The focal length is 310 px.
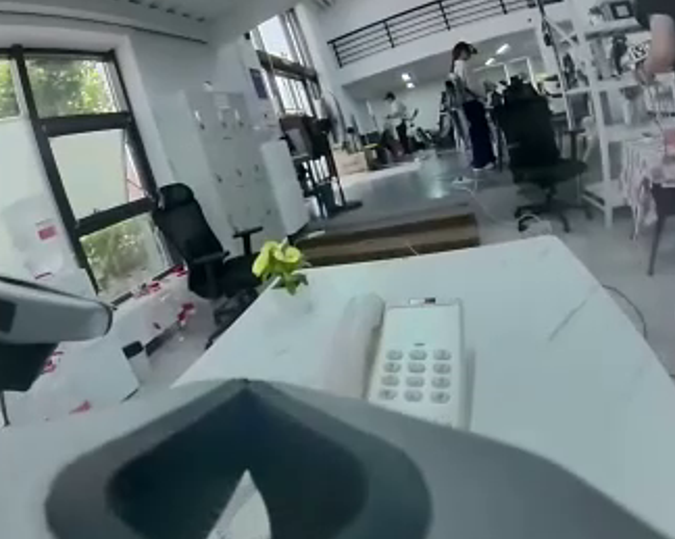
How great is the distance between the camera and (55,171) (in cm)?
160.1

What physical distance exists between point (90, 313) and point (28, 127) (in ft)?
8.411

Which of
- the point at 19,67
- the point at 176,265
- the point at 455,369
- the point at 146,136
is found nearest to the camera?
the point at 455,369

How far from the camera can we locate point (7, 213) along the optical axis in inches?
40.78

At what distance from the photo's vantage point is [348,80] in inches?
201.05

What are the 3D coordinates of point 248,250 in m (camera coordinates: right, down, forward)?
(-0.655, -0.135, 2.276)

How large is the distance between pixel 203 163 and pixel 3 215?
151.1 cm

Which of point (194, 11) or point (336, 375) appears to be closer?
point (336, 375)

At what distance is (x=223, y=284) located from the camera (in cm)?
189.7

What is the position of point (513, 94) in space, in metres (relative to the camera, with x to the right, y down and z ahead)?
(1.691, -1.522, 2.584)

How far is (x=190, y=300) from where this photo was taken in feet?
7.489

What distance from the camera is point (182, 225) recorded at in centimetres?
193.4

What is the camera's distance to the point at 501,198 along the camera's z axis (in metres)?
2.958

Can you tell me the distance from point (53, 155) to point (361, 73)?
500.2cm

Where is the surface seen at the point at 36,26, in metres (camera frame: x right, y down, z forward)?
(-1.974, -1.685, 1.119)

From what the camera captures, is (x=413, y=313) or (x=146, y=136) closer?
(x=413, y=313)

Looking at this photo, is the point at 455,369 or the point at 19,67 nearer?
the point at 455,369

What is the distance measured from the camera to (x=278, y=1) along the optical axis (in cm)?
250.1

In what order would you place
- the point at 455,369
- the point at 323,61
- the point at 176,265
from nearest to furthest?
the point at 455,369, the point at 176,265, the point at 323,61

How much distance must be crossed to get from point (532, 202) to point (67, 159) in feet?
13.354

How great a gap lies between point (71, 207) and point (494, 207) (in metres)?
3.745

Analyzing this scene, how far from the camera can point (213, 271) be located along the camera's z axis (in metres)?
1.819

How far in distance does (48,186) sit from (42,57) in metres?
1.129
